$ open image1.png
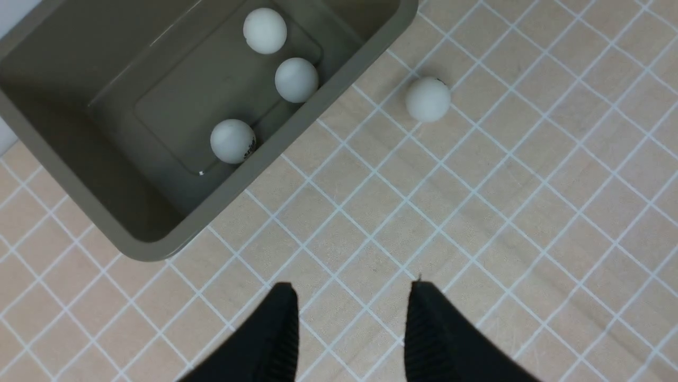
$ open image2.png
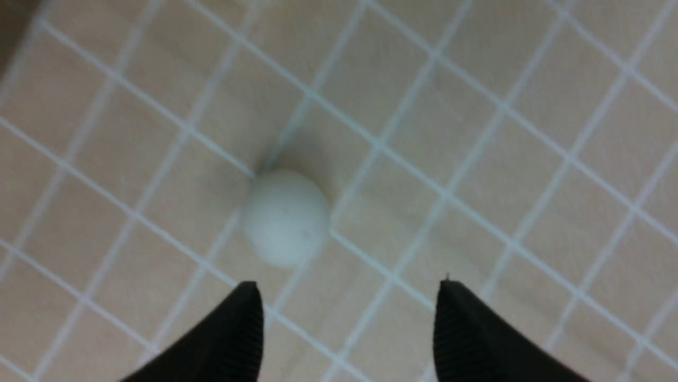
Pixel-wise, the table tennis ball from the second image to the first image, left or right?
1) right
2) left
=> 1)
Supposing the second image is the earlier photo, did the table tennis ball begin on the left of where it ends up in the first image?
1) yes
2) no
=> 1)
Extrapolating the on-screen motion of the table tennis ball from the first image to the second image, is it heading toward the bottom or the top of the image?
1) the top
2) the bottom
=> 2)
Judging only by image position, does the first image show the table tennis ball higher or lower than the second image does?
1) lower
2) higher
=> 2)
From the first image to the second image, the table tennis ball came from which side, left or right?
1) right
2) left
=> 1)
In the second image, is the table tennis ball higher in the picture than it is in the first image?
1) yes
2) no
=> 2)
